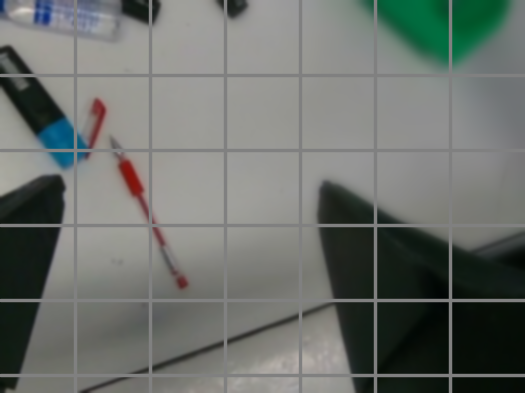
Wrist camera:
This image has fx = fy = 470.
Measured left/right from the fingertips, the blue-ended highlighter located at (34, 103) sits 13 cm left.
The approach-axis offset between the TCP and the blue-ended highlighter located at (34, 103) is 16 cm.
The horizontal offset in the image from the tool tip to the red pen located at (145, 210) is 5 cm left.
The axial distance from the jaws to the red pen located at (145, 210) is 11 cm.
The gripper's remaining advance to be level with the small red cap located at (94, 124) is 17 cm.
